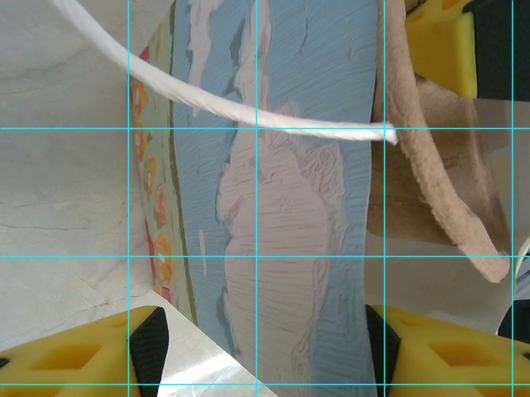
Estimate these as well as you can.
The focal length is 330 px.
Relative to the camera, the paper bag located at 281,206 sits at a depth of 4 inches.
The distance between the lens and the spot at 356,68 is 3 inches.
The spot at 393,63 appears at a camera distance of 3 inches.
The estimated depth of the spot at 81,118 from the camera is 12 inches.
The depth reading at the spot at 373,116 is 3 inches.
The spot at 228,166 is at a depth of 5 inches.
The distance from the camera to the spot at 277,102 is 4 inches.
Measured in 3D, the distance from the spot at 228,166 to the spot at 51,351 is 3 inches.
